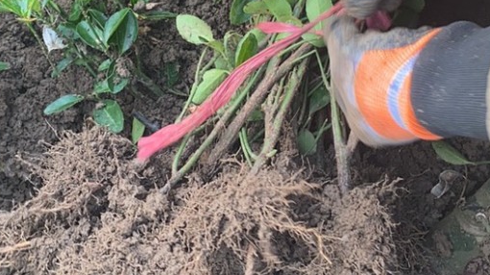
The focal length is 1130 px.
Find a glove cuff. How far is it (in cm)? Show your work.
Position in the image: (455, 80)
Edge pixels: (440, 137), (471, 23)
Apparent size = sqrt((471 - 440)^2 + (137 - 23)^2) = 118 px
Real size: about 7.3 cm
Distance from the camera = focal length * real size / apparent size = 1130 * 7.3 / 118 = 69.9 cm
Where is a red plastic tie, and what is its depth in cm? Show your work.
Position in the image: (230, 87)
Edge pixels: (139, 160), (340, 2)
Apparent size = sqrt((340 - 139)^2 + (160 - 2)^2) = 256 px
Real size: about 17.7 cm
Distance from the camera = focal length * real size / apparent size = 1130 * 17.7 / 256 = 78.1 cm
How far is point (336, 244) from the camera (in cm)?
75.9
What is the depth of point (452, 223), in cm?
84.9
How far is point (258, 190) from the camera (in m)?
0.754
